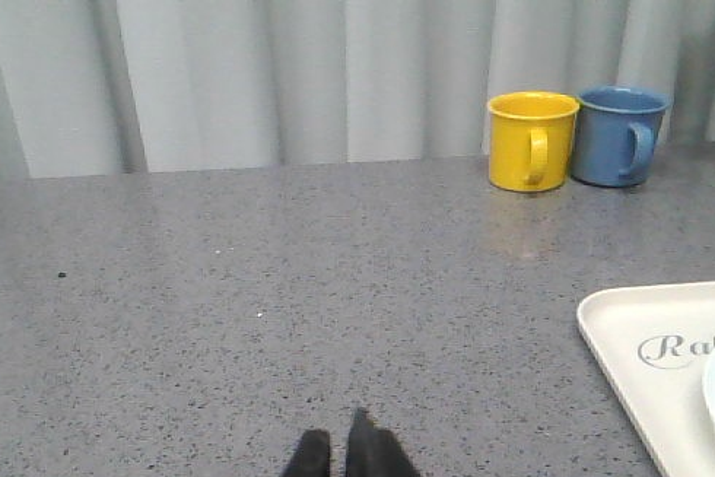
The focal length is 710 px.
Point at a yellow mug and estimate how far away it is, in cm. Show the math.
Pixel: (530, 123)
Edges: (491, 142), (571, 142)
Size in the image = 571 - 491 = 80 px
Physical size ≈ 6.6 cm
Depth = focal length × physical size / size in the image = 710 × 6.6 / 80 = 58.6 cm
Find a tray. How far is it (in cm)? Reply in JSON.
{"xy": [650, 336], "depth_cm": 42.4}
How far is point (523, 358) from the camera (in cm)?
41.5
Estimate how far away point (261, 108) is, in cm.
68.4
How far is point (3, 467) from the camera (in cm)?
35.7
